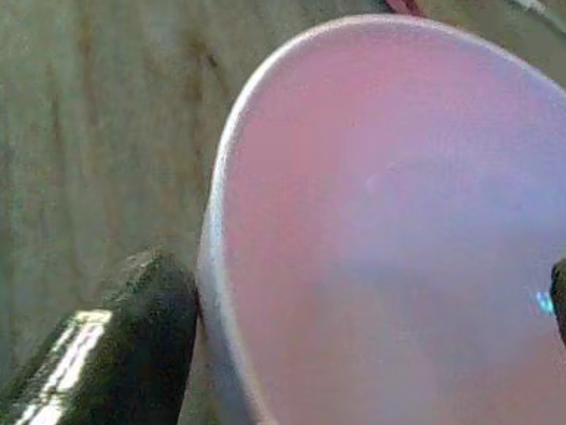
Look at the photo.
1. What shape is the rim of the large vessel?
The rim is rounded, appearing as an oval from this angle.
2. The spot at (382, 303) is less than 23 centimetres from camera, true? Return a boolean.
True
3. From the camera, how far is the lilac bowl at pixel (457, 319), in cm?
Approximately 15.8 centimetres.
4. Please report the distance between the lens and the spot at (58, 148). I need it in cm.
Approximately 14.9 centimetres.
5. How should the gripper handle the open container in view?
It should grasp the thin wall gently near the rim, so that the container is neither crushed nor tipped.
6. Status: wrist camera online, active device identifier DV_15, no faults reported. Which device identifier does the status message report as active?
The active device identifier is DV_15.
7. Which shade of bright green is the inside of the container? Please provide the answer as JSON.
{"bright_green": false, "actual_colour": "pink to lilac"}
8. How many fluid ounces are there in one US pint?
There are 16 US fluid ounces in one US pint.
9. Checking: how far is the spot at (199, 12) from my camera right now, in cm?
Approximately 19.7 centimetres.
